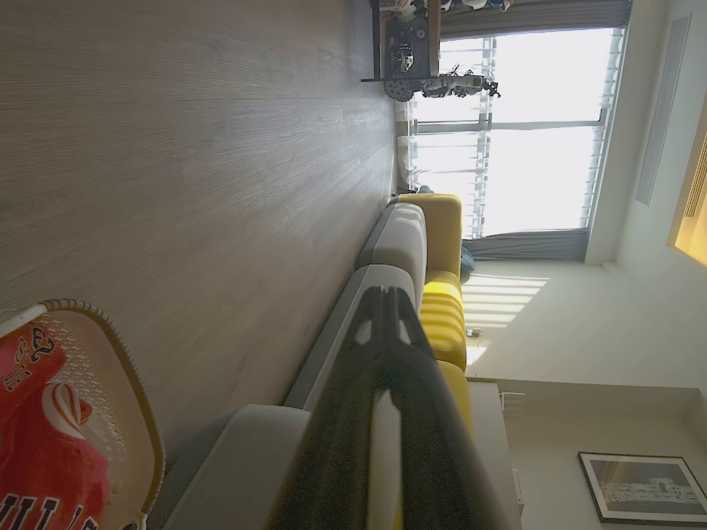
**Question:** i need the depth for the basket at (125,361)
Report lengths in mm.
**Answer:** Estimated at 446 millimetres.

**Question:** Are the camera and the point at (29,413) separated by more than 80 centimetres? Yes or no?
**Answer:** no

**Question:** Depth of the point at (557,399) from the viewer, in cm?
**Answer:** Somewhere near 245.7 centimetres.

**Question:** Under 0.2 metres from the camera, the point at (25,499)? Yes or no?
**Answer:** no

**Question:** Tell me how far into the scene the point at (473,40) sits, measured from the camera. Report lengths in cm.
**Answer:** That's 342.5 centimetres.

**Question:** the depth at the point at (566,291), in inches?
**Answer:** Estimated at 140.5 inches.

